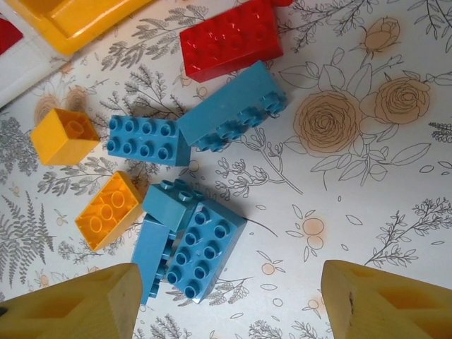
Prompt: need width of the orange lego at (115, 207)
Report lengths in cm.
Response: 3.5

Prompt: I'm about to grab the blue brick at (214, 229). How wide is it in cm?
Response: 3.2

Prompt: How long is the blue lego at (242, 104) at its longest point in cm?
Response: 6.3

